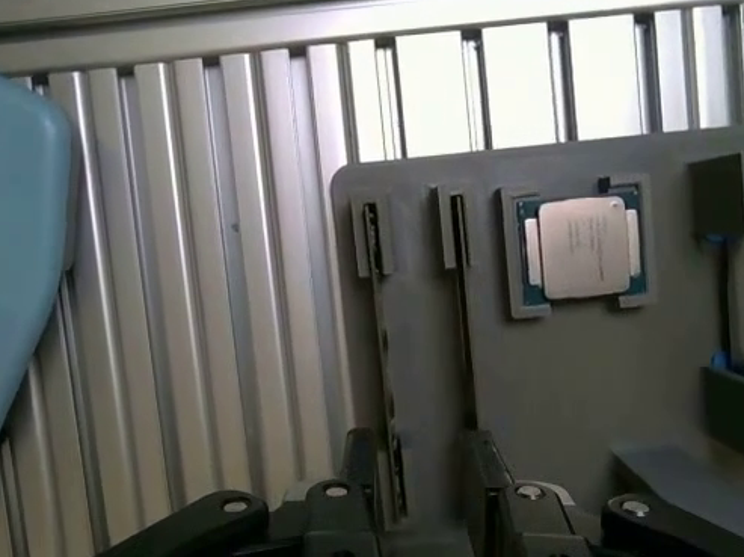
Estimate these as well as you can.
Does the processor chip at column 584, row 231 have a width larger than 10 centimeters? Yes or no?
No

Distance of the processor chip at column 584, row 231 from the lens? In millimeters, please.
255 millimeters

